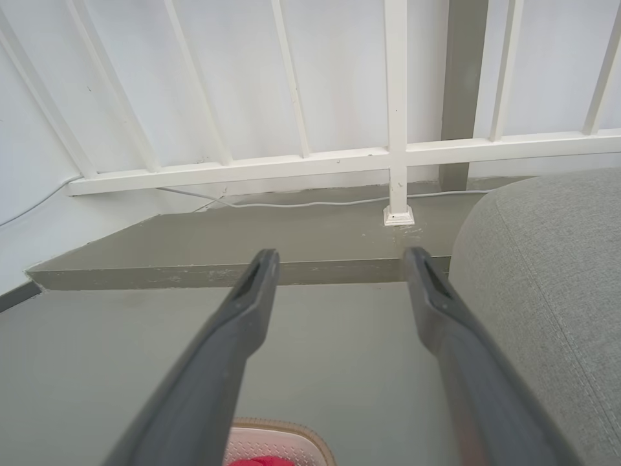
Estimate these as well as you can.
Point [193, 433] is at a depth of 5.8 cm.
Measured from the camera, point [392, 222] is 77.0 cm away.
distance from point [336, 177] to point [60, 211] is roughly 77.3 cm
